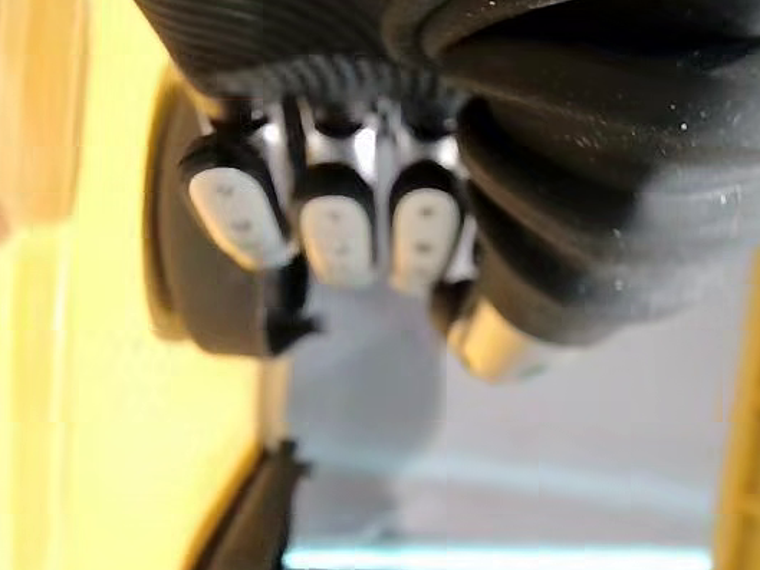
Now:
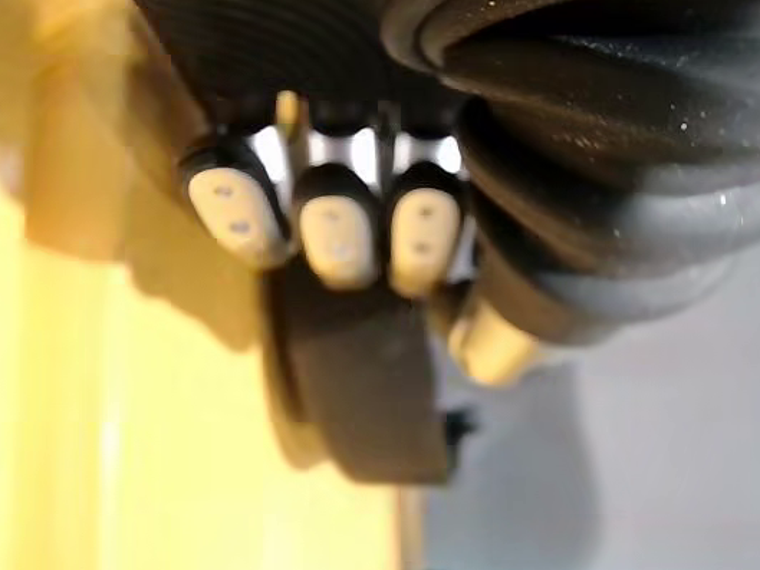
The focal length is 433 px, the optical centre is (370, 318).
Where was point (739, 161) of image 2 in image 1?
on the gripper
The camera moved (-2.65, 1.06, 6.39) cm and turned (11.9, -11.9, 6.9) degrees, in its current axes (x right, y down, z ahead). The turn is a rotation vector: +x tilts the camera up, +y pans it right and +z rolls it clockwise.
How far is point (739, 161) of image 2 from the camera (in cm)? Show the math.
In image 1: it moves with the camera, so can't triangulate
Estimated depth ~ 4.8 cm
